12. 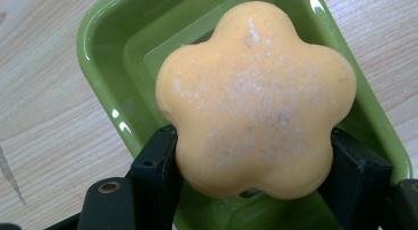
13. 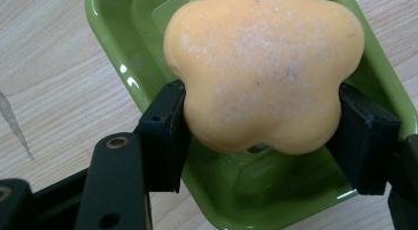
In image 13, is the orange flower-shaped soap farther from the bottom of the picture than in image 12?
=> yes
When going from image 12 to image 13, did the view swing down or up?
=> down
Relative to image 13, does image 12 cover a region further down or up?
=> up
